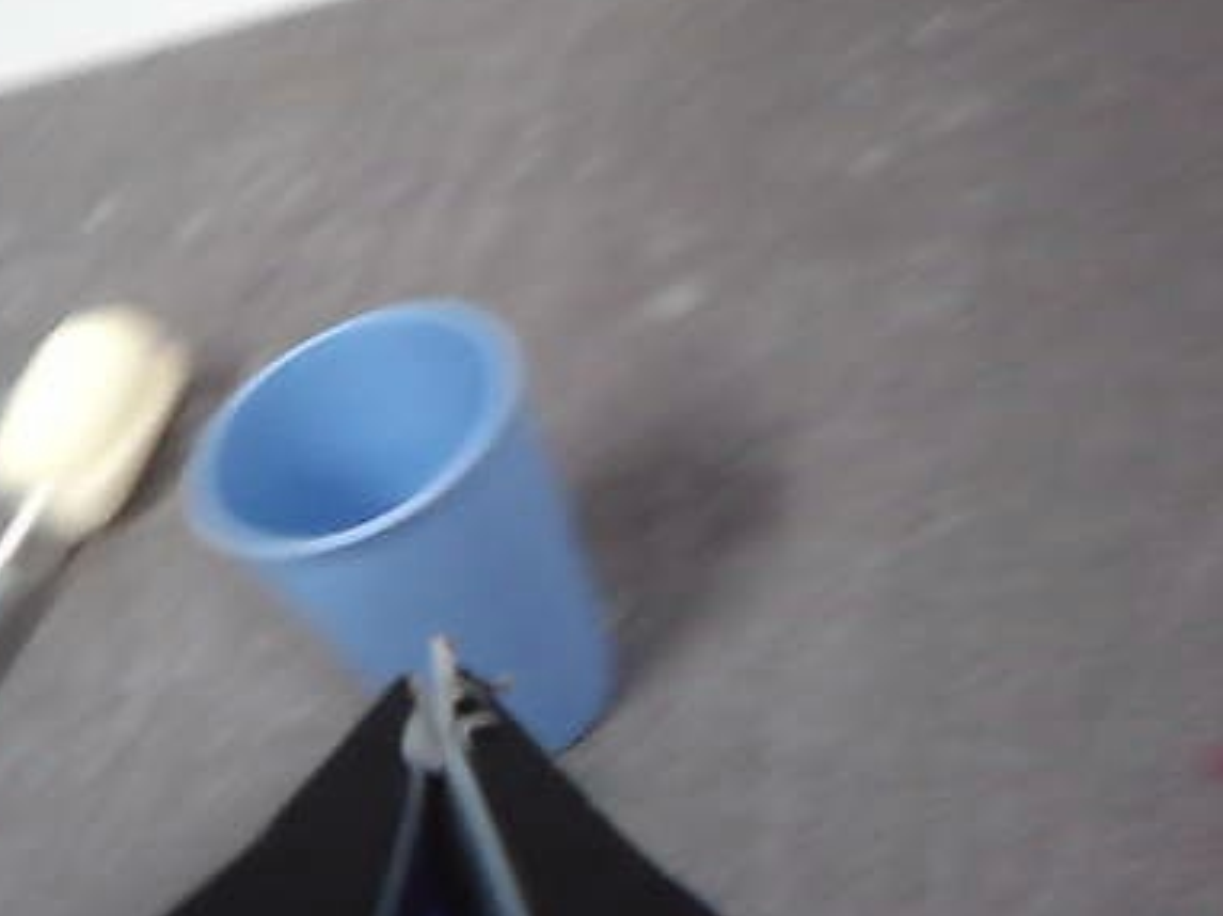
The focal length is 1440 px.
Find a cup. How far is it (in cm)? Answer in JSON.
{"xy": [372, 472], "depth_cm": 39.0}
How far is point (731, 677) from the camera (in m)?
0.37
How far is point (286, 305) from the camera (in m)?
0.59
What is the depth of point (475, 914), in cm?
10.0
